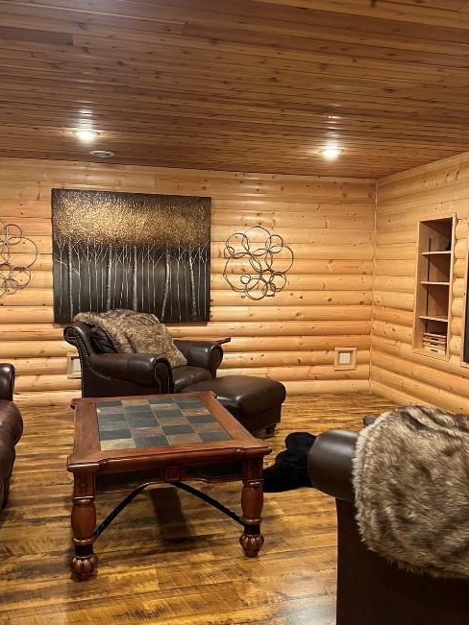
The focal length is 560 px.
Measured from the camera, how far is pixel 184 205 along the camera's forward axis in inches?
221

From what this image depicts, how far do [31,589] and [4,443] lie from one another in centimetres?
70

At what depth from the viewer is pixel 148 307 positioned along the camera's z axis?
5.56 m

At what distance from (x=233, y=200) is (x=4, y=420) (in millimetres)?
3505

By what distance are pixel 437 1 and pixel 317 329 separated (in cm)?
423

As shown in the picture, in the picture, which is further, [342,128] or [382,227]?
[382,227]

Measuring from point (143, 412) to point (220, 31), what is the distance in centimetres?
194

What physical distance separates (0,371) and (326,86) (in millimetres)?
2508

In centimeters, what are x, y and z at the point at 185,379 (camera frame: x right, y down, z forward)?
(-38, 51, 428)

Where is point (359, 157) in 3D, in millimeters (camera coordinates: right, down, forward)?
(1118, -1379, 4999)

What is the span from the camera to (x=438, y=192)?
499 centimetres

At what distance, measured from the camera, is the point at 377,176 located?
586cm

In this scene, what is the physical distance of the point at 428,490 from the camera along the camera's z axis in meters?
1.40

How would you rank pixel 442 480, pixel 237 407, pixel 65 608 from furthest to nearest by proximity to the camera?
pixel 237 407
pixel 65 608
pixel 442 480

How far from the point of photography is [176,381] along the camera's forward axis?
167 inches

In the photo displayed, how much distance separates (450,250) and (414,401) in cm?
148

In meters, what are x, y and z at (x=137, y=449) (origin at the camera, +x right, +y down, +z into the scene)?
(-0.43, 0.61, 2.50)

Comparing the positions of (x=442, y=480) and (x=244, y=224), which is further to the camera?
(x=244, y=224)

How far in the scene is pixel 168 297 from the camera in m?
5.61

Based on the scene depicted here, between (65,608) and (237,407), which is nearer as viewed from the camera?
(65,608)

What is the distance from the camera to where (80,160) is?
5.34 m

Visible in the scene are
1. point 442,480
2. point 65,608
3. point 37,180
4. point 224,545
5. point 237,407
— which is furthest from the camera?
point 37,180

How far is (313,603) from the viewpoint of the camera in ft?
7.31
